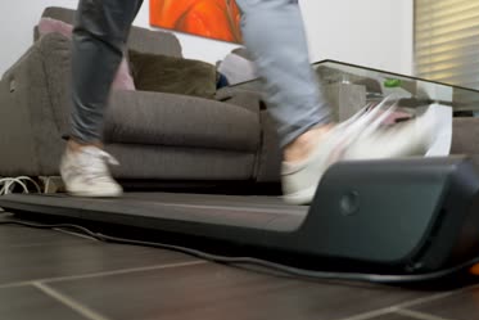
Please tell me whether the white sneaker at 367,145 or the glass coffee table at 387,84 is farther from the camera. My answer is the glass coffee table.
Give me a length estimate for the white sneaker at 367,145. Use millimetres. My estimate is 284 mm.
